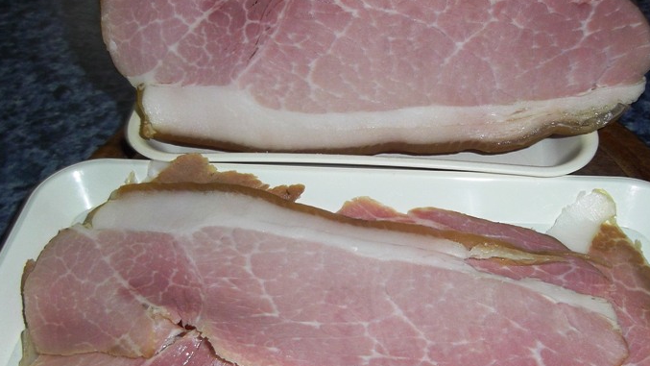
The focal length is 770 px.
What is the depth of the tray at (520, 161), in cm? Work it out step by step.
Edge pixels: (125, 134), (595, 155)
Physical size ≈ 23.7 cm
Size in pixels = √((595 − 125)² + (155 − 134)²) = 470 px
Distance from the camera = focal length × physical size / size in pixels = 770 × 23.7 / 470 = 38.8 cm
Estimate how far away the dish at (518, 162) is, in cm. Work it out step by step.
Edge pixels: (126, 136), (594, 156)
Physical size ≈ 23.6 cm
Size in pixels = √((594 − 126)² + (156 − 136)²) = 468 px
Distance from the camera = focal length × physical size / size in pixels = 770 × 23.6 / 468 = 38.8 cm
